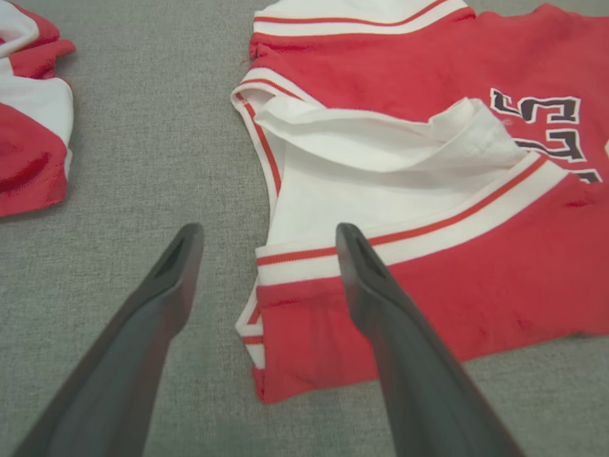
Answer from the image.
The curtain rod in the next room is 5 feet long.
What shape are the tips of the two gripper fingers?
The tips of the gripper fingers are rounded.
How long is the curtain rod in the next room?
The curtain rod is 5 feet long.
What's the depth of the cloth located at [437, 280] in this frame in millimetres? No need to be exact. Just the number.
158
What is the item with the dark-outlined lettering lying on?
A grey, fabric-like surface
What is the distance between the camera and the surface at [429, 180] in millimetres? No need to be exact. Just the number.
180
If I'm looking through this camera, how far away is the surface at [487, 39] in millimetres? No need to be exact. Just the number.
234
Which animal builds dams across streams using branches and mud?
Beavers build dams across streams using branches and mud.
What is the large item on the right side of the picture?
It is a red and white sports-style jersey.
